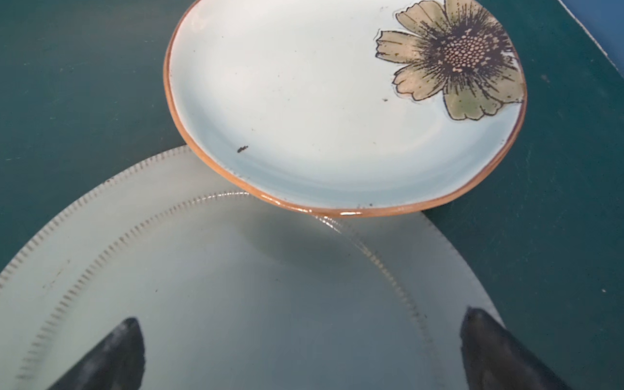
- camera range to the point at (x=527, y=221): 18.1 cm
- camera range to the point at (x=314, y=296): 16.2 cm
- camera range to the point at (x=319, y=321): 15.9 cm
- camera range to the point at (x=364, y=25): 21.3 cm
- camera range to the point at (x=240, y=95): 18.5 cm
